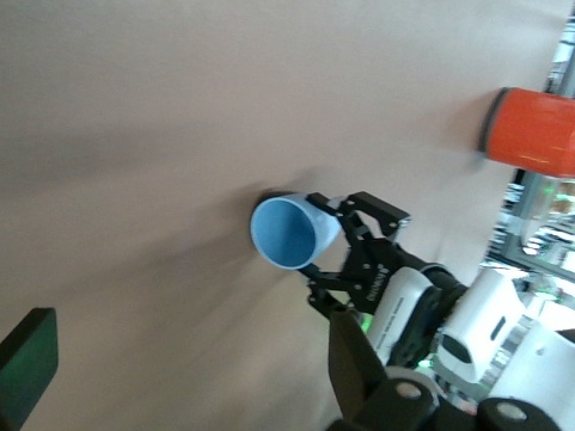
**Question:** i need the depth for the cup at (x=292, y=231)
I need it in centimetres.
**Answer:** 52.7

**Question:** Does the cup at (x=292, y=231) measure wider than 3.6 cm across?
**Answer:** Yes

